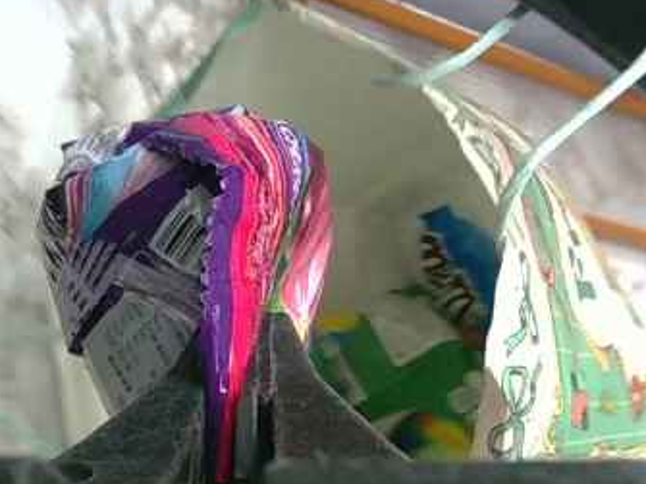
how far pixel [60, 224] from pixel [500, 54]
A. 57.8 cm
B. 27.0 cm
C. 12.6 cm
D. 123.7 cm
A
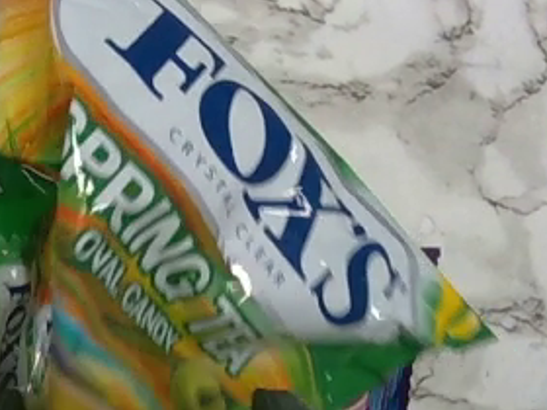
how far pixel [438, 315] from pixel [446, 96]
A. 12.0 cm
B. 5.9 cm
A
